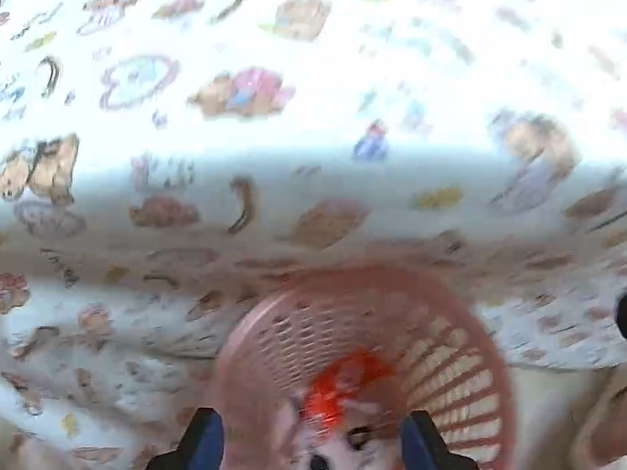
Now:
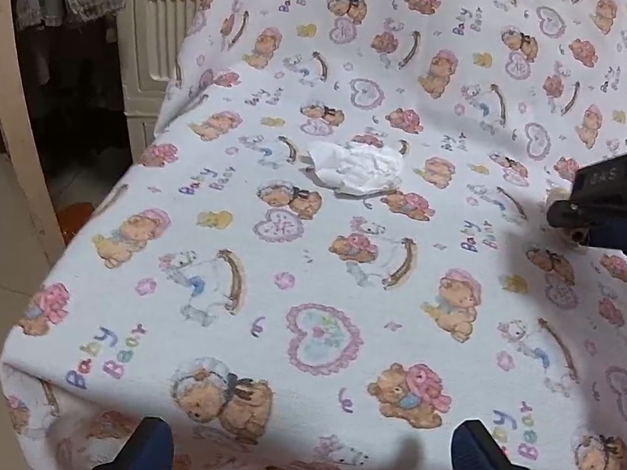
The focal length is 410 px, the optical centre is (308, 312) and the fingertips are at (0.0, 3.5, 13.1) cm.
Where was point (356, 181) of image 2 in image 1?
out of view
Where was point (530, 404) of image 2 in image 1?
[411, 84]
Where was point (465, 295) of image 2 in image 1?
[310, 11]
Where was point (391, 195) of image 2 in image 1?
out of view
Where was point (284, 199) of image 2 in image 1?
[108, 1]
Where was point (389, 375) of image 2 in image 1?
[213, 84]
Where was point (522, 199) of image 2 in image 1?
out of view
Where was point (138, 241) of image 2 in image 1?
out of view
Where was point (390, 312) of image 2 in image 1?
[216, 38]
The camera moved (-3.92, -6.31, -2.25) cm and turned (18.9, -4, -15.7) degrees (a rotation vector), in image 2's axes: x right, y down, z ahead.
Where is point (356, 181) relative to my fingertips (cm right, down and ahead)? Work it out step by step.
Same point in image 1: out of view, so can't triangulate
Depth ≈ 23.4 cm
Right of the camera ≈ 2.8 cm
Down from the camera ≈ -7.8 cm
Offset = (right, down, depth) - fingertips = (2.8, -7.8, 23.4) - (0.0, 3.5, 13.1) = (2.8, -11.3, 10.3) cm
Between the fingers? no
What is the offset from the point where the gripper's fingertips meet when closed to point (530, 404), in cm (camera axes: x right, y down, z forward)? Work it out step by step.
Same point in image 1: (411, 84)
Lens distortion: too large to triangulate
Depth ≈ 15.8 cm
Right of the camera ≈ 9.7 cm
Down from the camera ≈ 4.0 cm
Offset = (right, down, depth) - fingertips = (9.7, 4.0, 15.8) - (0.0, 3.5, 13.1) = (9.7, 0.5, 2.7) cm
Between the fingers? no
